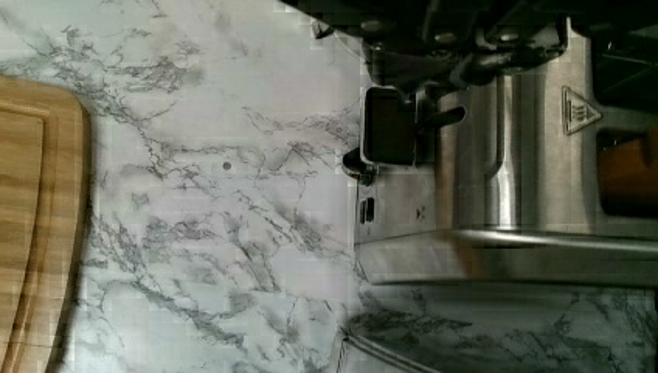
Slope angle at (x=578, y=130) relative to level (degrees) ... 7°
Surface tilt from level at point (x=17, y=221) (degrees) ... 0°
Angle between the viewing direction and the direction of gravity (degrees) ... 15°
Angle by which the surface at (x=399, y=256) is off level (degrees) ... 86°
